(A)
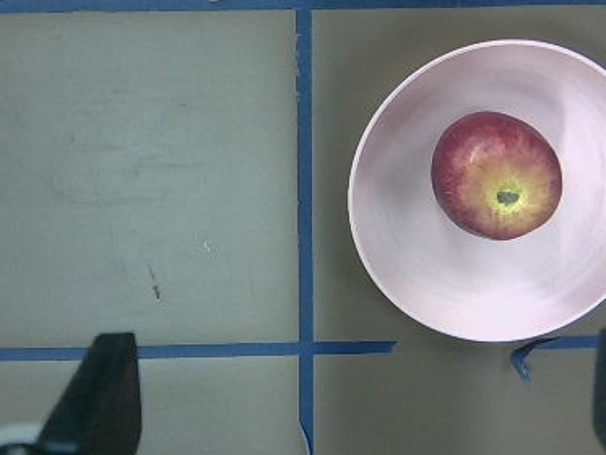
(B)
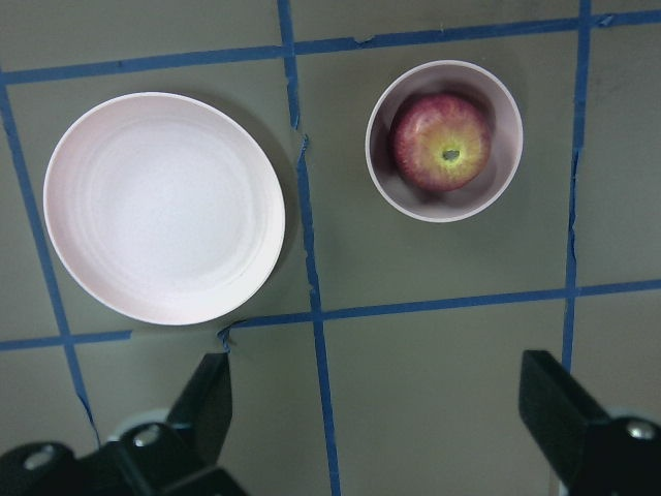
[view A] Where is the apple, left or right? Right.
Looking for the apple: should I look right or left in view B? Right.
